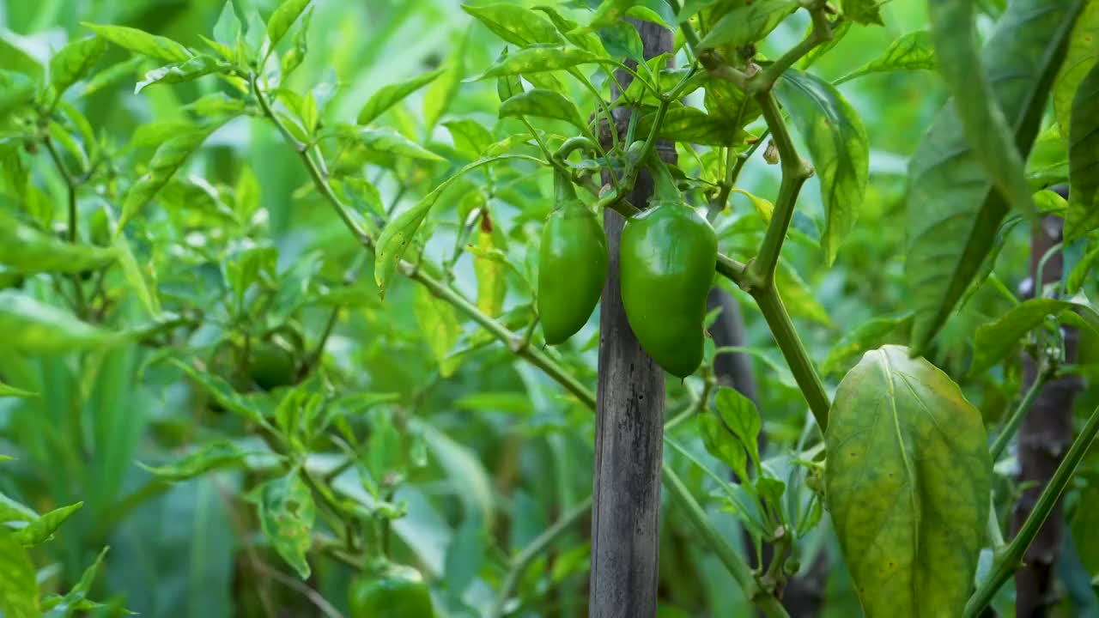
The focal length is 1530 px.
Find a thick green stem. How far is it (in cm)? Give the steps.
Pixel: (793, 352)
Endpoints: (762, 289), (827, 428)
Apparent size = √((827 − 762)² + (428 − 289)²) = 153 px
Real size ≈ 5.5 cm
Depth = focal length × real size / apparent size = 1530 × 5.5 / 153 = 55.0 cm
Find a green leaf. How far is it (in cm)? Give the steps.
Pixel: (907, 484)
Endpoints: (893, 345), (921, 614)
Apparent size = √((921 − 893)² + (614 − 345)²) = 270 px
Real size ≈ 9.5 cm
Depth = focal length × real size / apparent size = 1530 × 9.5 / 270 = 53.8 cm
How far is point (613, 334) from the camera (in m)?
0.584
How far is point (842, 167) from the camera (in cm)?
51.3
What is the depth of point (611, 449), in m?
0.589
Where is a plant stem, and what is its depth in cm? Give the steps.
Pixel: (784, 194)
Endpoints: (770, 284), (773, 94)
Apparent size = √((773 − 770)² + (284 − 94)²) = 190 px
Real size ≈ 6.4 cm
Depth = focal length × real size / apparent size = 1530 × 6.4 / 190 = 51.5 cm
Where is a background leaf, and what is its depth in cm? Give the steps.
Pixel: (830, 151)
Endpoints: (808, 74), (834, 258)
Apparent size = √((834 − 808)² + (258 − 74)²) = 186 px
Real size ≈ 6.2 cm
Depth = focal length × real size / apparent size = 1530 × 6.2 / 186 = 51.0 cm
